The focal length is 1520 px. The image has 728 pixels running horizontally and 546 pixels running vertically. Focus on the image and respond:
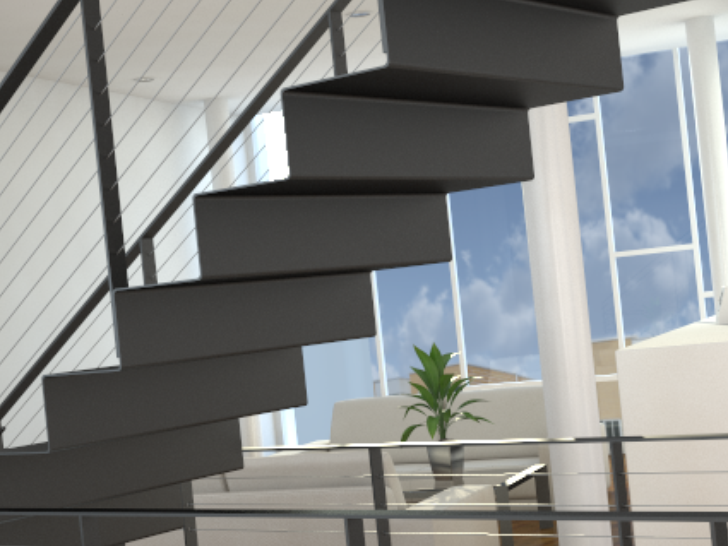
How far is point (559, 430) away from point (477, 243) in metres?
5.43

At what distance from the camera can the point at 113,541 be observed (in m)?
4.05

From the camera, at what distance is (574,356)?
14.2 ft

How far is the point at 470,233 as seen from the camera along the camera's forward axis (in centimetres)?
974

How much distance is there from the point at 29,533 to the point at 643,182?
6238 millimetres

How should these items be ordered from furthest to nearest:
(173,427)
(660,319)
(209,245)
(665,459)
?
(660,319)
(665,459)
(173,427)
(209,245)

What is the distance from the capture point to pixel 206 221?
300 cm

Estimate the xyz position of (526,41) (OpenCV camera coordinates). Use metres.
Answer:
(0.33, -0.47, 3.10)

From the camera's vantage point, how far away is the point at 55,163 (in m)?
7.82

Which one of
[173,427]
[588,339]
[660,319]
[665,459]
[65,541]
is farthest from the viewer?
[660,319]

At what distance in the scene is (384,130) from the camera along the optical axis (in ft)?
10.2

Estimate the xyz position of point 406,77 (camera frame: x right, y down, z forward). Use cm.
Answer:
(8, -36, 286)

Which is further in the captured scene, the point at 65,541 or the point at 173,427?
the point at 65,541

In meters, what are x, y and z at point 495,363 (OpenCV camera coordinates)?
(0.83, 0.58, 9.70)

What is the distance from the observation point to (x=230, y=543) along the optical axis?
5.39 metres

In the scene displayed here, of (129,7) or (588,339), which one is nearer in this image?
(588,339)

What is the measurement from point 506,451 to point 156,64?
265cm

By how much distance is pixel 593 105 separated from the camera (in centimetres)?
947

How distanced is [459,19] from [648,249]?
6629 millimetres

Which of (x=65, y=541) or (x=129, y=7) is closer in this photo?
(x=65, y=541)

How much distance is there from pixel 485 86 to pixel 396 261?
1.88 feet

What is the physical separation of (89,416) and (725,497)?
7.71ft

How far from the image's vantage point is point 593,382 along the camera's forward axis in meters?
4.35
